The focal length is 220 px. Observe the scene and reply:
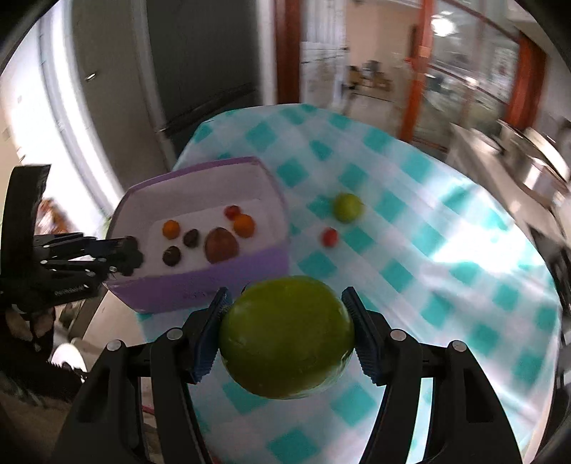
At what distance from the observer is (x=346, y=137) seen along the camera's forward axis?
482 mm

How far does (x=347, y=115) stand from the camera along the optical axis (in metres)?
2.808

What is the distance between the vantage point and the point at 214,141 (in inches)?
17.24

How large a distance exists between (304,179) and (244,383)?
47.0cm

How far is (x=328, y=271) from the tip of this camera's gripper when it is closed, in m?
0.275

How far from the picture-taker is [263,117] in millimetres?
455

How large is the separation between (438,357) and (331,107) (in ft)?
10.542

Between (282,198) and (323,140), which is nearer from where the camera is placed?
(282,198)

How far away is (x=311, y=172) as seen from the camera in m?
0.499

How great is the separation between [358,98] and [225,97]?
12.347 ft

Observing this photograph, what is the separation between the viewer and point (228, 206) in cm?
46.5

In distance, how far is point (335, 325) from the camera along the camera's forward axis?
0.271 feet

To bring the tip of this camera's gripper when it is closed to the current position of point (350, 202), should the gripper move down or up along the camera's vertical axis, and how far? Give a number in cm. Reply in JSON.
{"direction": "up", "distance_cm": 10.8}

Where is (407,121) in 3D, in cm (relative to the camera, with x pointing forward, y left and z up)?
(100.8, -69.8, 67.1)

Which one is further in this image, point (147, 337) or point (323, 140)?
point (323, 140)

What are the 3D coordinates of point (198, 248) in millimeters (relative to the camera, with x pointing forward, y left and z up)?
(419, 177, -23)

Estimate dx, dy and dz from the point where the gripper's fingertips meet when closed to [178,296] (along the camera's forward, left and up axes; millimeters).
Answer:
(173, 169, -55)

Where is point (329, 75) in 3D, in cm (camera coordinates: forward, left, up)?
(205.0, -51.1, 191.8)

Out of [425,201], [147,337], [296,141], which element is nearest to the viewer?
[147,337]

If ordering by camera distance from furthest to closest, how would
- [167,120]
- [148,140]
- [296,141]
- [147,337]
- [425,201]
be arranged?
1. [148,140]
2. [167,120]
3. [296,141]
4. [425,201]
5. [147,337]

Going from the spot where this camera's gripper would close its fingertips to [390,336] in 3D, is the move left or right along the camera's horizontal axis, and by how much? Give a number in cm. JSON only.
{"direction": "right", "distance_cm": 3.9}

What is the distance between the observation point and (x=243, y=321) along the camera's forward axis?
0.278 feet

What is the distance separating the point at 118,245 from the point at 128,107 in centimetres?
73.1

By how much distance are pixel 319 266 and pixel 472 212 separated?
1.091ft

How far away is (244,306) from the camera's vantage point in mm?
90

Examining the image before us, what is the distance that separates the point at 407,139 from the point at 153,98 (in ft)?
4.298
